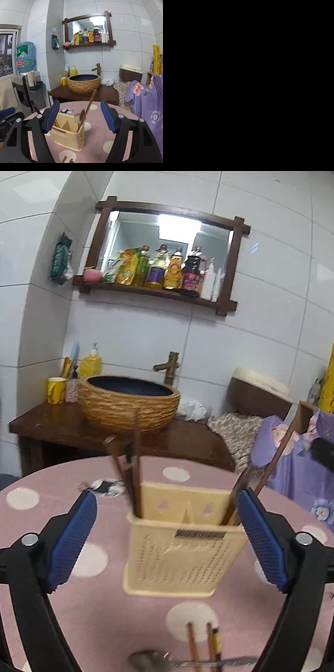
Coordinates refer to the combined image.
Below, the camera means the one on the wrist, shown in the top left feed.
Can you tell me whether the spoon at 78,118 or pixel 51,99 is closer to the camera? The spoon at 78,118
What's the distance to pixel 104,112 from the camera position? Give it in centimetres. 8.7 cm
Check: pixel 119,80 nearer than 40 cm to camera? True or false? False
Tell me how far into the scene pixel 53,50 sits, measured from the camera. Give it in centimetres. 91.1 cm
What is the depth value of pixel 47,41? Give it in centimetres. 78.4 cm
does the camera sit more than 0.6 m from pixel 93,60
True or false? True
